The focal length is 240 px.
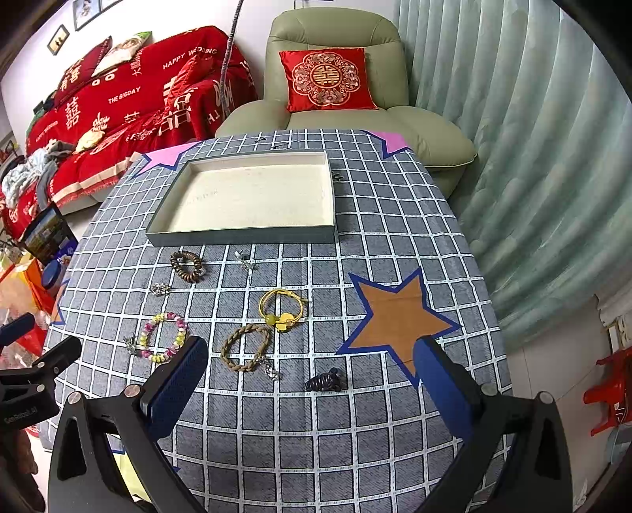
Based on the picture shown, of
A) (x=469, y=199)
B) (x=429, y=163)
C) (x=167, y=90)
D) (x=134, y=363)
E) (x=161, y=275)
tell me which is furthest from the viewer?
(x=167, y=90)

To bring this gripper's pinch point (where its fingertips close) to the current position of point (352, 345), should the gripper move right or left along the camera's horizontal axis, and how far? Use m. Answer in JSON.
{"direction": "right", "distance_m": 0.047}

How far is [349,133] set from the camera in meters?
0.54

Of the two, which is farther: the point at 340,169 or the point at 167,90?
the point at 167,90

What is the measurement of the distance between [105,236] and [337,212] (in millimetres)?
457

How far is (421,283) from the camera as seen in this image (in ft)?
0.99

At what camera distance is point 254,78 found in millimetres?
1204

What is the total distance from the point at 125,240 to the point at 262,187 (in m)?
0.28

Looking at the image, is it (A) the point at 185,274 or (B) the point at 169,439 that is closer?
(B) the point at 169,439

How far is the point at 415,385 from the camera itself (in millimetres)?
230

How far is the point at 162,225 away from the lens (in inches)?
13.97

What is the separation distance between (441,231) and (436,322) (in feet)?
0.53

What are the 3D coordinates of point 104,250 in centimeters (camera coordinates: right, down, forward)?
(-38.9, -3.7, 34.0)

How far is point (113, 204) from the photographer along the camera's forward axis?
417mm

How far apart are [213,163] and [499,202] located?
0.87 meters

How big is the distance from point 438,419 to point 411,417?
3.5 cm

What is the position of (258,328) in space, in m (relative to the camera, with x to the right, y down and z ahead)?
(-0.058, 0.065, 0.264)

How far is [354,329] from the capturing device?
0.883 feet

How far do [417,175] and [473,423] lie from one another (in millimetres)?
485

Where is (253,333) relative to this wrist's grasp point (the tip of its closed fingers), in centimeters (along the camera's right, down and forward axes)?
(-6.5, 3.6, 13.8)

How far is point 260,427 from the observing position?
208 mm

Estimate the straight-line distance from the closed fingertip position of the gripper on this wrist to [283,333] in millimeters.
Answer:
147

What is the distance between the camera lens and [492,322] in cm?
25.9

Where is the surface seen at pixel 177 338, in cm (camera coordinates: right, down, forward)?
(-15.8, 8.3, 25.4)

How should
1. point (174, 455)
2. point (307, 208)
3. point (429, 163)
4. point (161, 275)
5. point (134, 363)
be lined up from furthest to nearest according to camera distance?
point (429, 163)
point (307, 208)
point (161, 275)
point (134, 363)
point (174, 455)

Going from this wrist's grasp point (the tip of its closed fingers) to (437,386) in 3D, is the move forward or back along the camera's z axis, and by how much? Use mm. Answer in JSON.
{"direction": "back", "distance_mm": 50}

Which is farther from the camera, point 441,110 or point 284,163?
point 441,110
